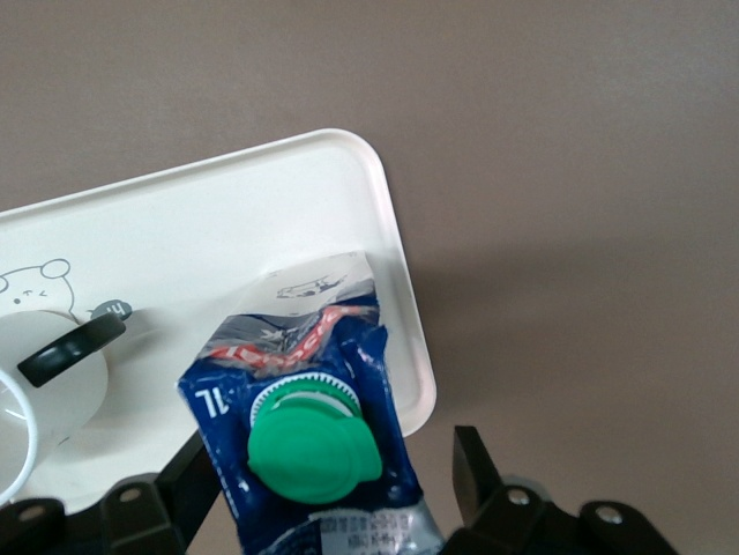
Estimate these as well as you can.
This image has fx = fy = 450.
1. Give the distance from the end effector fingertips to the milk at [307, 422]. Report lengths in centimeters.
5.8 centimeters
